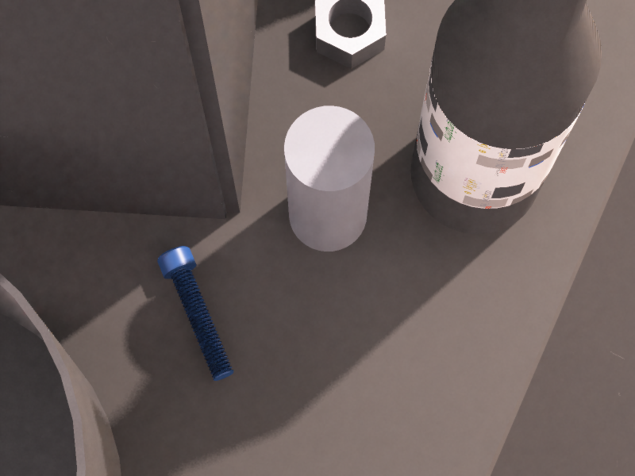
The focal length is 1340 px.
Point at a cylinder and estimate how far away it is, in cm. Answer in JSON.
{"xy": [329, 177], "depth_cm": 52.4}
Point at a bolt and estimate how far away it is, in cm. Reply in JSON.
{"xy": [195, 309], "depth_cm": 58.9}
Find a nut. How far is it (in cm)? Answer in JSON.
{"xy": [346, 46], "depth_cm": 61.8}
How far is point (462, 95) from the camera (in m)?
0.478
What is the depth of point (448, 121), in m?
0.505
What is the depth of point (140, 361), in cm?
59.5
